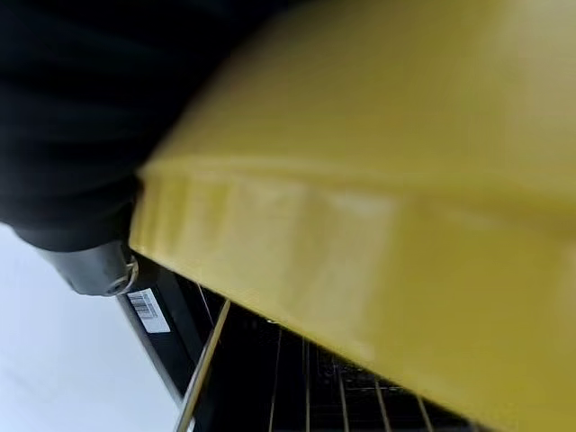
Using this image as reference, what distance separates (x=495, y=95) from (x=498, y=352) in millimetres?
36

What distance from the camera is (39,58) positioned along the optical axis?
4.4 cm

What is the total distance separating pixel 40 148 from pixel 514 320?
0.268ft

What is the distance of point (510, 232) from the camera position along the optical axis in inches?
1.47

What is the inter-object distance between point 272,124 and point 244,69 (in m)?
0.01

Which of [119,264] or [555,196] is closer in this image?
[555,196]

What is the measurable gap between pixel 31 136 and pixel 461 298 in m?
0.08

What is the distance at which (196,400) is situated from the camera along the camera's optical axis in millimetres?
131

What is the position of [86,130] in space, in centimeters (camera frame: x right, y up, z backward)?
(-3.5, 1.9, -5.3)

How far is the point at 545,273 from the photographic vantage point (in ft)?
0.12

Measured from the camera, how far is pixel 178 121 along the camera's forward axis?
0.203ft

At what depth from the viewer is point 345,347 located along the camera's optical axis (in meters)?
0.05

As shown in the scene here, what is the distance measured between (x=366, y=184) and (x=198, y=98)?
0.04m

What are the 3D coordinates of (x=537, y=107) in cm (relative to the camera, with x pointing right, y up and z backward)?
(3.5, 1.7, -3.8)

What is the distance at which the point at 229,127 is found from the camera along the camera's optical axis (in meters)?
0.06

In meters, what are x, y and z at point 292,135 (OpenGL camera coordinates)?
(0.003, 0.017, -0.051)

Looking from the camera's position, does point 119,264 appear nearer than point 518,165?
No

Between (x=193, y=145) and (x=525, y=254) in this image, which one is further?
(x=193, y=145)

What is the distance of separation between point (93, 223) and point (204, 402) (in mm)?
107

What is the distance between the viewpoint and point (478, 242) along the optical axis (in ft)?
0.13

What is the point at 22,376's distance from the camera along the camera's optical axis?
0.20m
